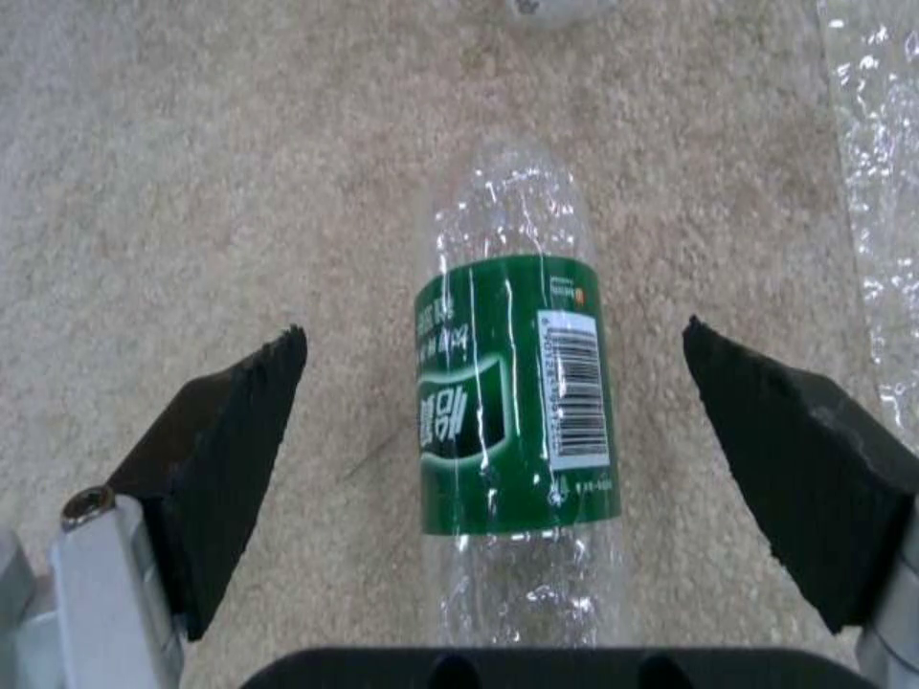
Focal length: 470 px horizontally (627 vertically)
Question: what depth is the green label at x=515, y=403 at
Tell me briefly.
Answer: Its depth is about 11.9 cm.

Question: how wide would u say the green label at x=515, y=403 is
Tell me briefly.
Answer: My estimate is 5.3 cm.

